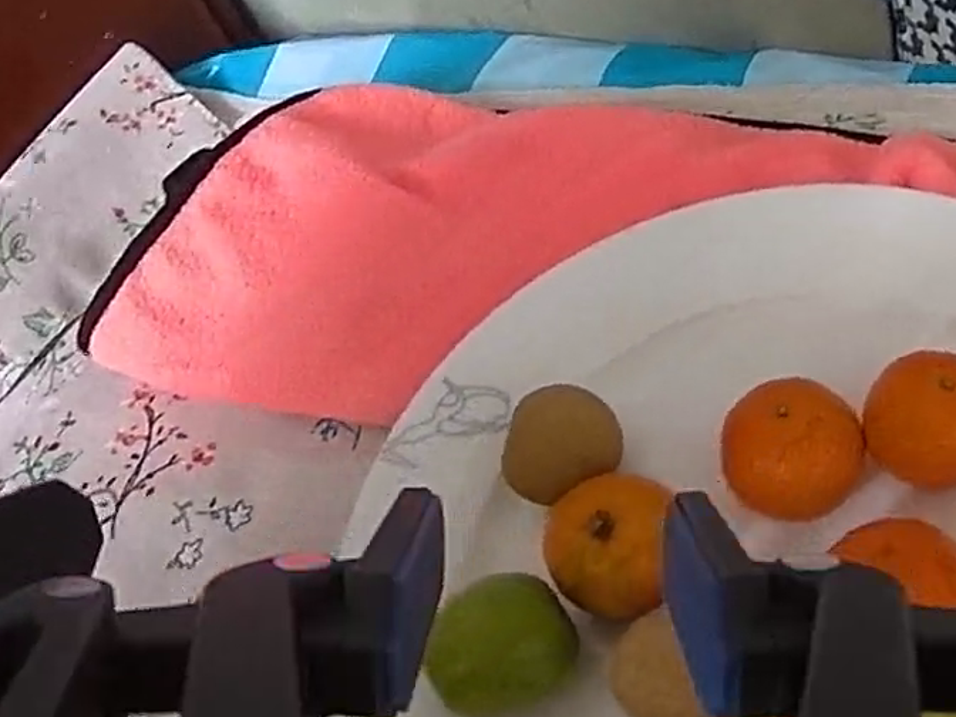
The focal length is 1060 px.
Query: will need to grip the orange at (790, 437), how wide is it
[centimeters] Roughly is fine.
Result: 3 cm
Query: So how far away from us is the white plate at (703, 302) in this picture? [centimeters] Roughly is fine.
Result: 27 cm
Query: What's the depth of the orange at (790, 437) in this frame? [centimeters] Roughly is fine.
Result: 22 cm
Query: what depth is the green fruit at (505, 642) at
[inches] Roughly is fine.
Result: 8 in
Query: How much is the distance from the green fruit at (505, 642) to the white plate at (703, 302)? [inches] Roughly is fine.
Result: 4 in
